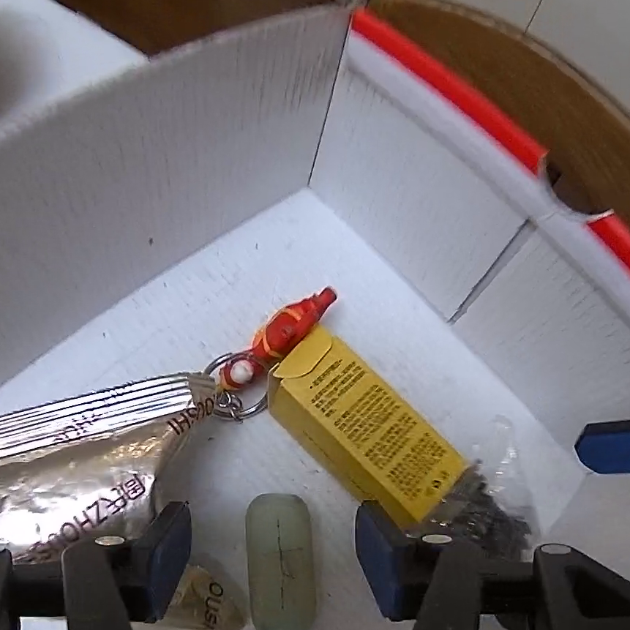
**Question:** Width of the yellow carton @ 342,413 please. (in mm) Leave out the unit.
**Answer:** 39

**Question:** Estimate how far from the lens the yellow carton @ 342,413 is. (in mm) Leave out the unit.
**Answer:** 195

